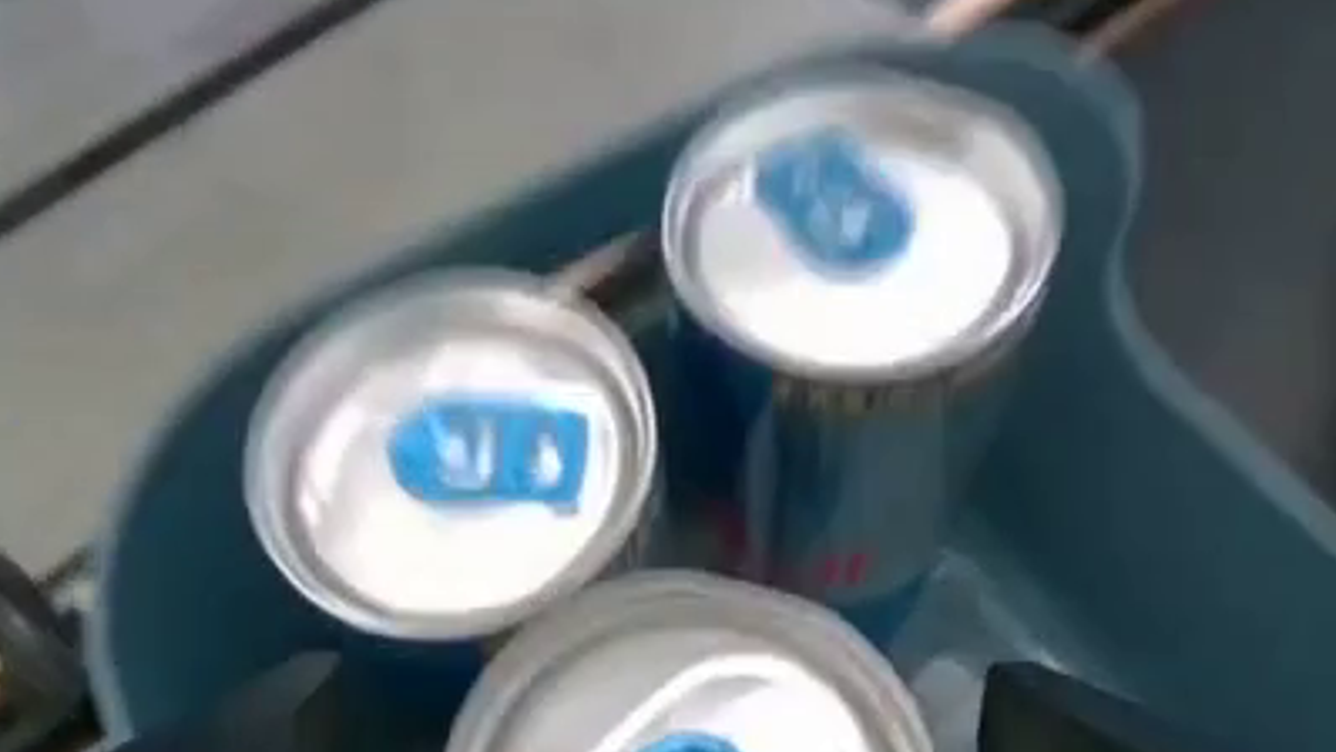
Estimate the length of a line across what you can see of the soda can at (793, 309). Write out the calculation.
True size ~ 4.6 cm
Edge pixels: (664, 257), (978, 385)
Apparent size = sqrt((978 - 664)**2 + (385 - 257)**2) = 339 px
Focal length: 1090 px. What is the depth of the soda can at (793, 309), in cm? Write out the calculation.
Distance from the camera = focal length * true size / apparent size = 1090 * 4.6 / 339 = 14.8 cm
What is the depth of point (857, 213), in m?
0.15
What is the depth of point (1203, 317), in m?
0.30
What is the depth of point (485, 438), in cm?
14.0
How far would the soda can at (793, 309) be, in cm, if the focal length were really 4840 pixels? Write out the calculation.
Distance from the camera = focal length * true size / apparent size = 4840 * 4.6 / 339 = 65.7 cm
